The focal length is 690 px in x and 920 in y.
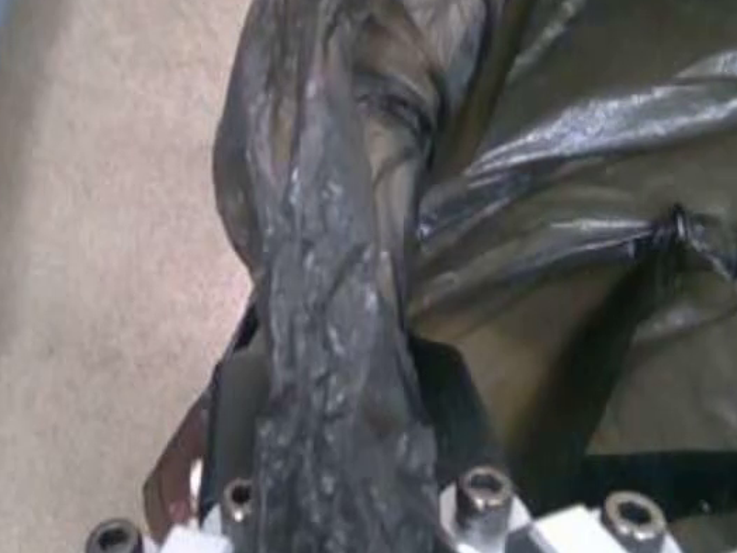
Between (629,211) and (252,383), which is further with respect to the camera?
(629,211)

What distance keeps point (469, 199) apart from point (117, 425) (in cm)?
38.4

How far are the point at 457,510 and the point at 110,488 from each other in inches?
16.82

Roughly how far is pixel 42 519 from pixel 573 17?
415mm

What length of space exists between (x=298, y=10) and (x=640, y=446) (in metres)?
0.14

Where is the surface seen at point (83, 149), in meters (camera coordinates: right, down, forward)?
(-0.254, -0.085, 0.584)

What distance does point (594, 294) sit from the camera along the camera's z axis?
199mm

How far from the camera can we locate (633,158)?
192 millimetres

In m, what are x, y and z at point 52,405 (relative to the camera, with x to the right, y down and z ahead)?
(-0.232, 0.071, 0.475)

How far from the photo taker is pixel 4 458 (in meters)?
0.45

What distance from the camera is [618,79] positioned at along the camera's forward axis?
0.609 feet

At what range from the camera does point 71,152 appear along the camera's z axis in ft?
1.89

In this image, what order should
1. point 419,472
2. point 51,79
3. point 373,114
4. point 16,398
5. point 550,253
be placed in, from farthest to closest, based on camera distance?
point 51,79 → point 16,398 → point 550,253 → point 373,114 → point 419,472

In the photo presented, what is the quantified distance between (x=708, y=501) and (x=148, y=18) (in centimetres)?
62.1

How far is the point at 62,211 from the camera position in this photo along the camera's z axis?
54.8 cm

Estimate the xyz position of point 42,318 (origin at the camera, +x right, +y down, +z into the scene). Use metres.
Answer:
(-0.252, 0.024, 0.501)

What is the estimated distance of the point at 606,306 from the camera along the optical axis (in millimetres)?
201

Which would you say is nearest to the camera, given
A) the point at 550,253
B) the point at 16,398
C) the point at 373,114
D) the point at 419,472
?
the point at 419,472

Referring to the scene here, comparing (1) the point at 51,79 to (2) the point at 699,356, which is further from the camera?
(1) the point at 51,79

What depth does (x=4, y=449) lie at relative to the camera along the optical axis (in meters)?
0.45

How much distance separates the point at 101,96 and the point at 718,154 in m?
0.55

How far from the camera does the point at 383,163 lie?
12.5 centimetres

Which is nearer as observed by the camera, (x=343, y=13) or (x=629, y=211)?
(x=343, y=13)
